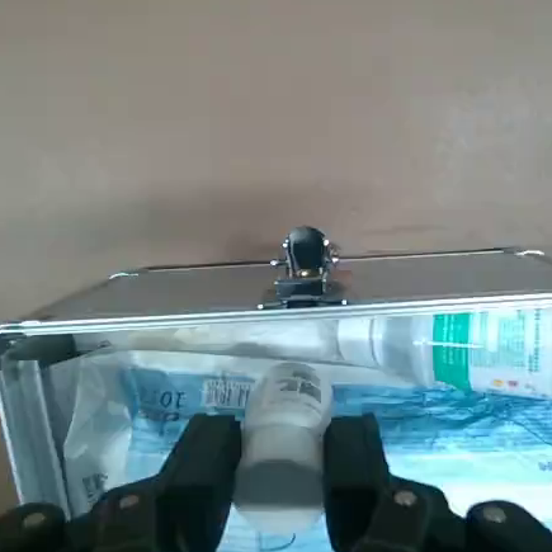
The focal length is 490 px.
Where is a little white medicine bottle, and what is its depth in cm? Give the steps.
Location: (278, 479)
Opposite edges: (243, 445), (322, 451)
Size in pixels = √((322 − 243)² + (451 − 445)²) = 79 px
Real size ≈ 2.1 cm
Depth = focal length × real size / size in pixels = 490 × 2.1 / 79 = 13.0 cm
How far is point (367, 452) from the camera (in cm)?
11.9
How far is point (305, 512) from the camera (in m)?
0.124
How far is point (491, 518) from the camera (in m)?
0.092
